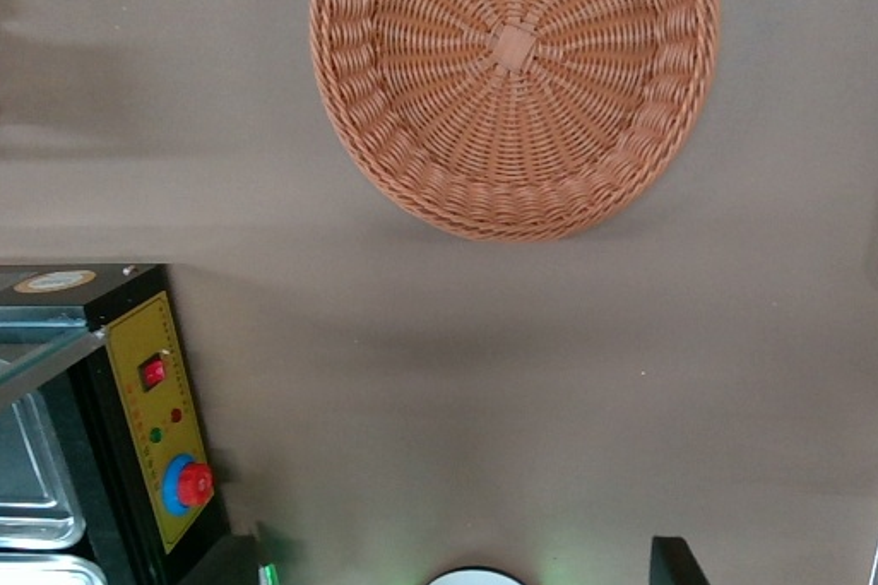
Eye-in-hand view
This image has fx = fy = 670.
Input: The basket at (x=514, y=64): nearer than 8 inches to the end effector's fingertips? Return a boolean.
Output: False
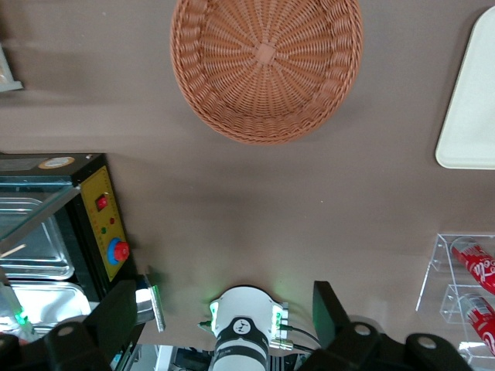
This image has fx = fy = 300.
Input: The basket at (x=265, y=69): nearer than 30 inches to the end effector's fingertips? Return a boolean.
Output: True
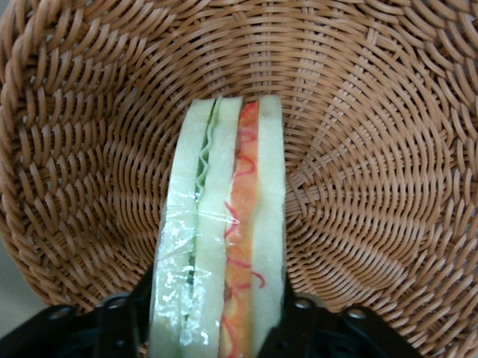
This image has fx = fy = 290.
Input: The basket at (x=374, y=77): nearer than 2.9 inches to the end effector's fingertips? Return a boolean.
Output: False
